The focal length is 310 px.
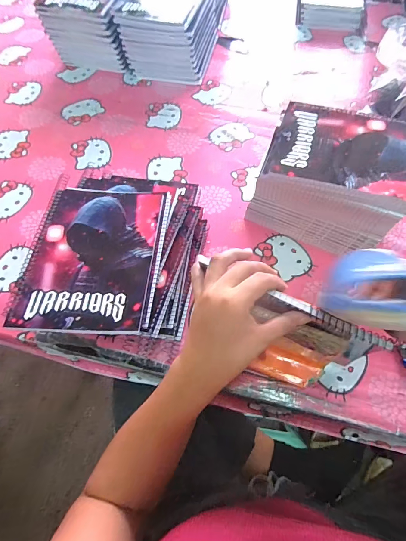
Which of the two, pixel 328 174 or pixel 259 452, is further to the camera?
pixel 259 452

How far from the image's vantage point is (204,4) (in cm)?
64.9

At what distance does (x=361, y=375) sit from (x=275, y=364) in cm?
11.6

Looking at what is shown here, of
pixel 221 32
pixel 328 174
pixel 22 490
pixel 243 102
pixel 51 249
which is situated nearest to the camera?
pixel 328 174

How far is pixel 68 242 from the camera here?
0.42 metres

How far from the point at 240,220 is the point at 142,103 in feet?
1.23

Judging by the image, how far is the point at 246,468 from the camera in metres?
0.51

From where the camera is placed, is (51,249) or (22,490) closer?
(51,249)

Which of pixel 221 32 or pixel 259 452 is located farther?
pixel 221 32

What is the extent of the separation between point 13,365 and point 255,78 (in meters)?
1.54

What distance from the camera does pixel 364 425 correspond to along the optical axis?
0.36 meters

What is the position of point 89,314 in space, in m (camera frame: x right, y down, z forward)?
(-0.125, 0.050, 0.369)

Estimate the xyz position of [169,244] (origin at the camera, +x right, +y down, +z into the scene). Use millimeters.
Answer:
(-42, -36, 430)

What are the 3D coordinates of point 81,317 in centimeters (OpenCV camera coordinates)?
(-13.4, 5.3, 36.8)

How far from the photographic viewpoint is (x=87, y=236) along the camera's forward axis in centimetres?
42.3

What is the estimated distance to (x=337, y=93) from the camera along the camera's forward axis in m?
0.64

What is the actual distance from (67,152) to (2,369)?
1.27 meters

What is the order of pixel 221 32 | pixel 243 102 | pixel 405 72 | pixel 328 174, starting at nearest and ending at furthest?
pixel 328 174
pixel 405 72
pixel 243 102
pixel 221 32

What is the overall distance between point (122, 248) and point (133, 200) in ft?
0.27

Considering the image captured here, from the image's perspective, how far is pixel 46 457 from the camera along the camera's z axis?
1337mm

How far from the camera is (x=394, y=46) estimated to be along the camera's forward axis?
0.51 meters

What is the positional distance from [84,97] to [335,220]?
617 millimetres

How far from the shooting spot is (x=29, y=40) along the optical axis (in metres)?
0.83
